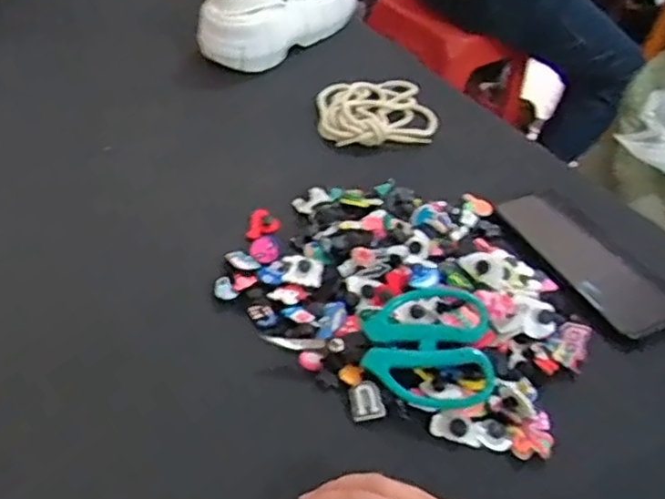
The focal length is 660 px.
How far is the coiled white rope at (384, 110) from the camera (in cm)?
71.5
